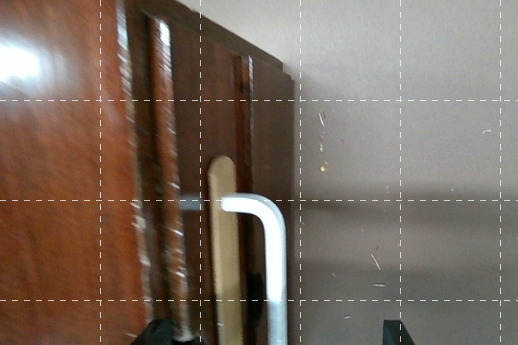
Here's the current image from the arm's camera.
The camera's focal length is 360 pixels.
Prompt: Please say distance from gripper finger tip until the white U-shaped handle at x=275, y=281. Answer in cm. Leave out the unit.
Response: 3.2

